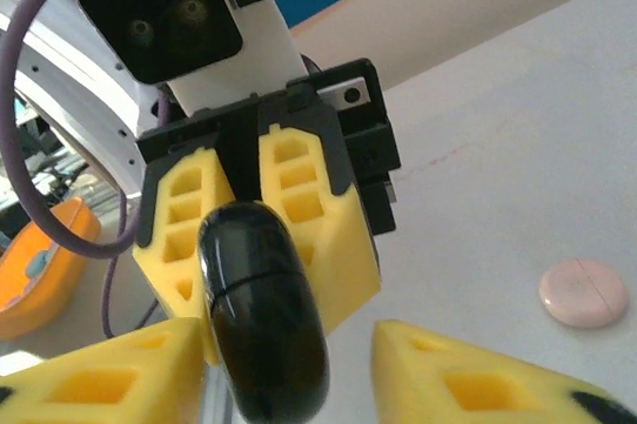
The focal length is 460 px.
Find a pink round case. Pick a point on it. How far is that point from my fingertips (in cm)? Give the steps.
Where the fingertips would meet: pixel (288, 340), depth ≈ 9.4 cm
Pink round case: pixel (583, 293), depth ≈ 30.0 cm
Forward = object depth − fingertip depth = 30.0 − 9.4 = 20.6 cm
Right of the fingertips ≈ 19.6 cm
Down from the fingertips ≈ 4.4 cm
Total distance = √(forward² + right² + down²) = √(20.6² + 19.6² + 4.4²) = 28.8 cm
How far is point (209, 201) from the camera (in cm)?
13.4
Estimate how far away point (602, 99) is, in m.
0.439
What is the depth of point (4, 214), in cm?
133.8
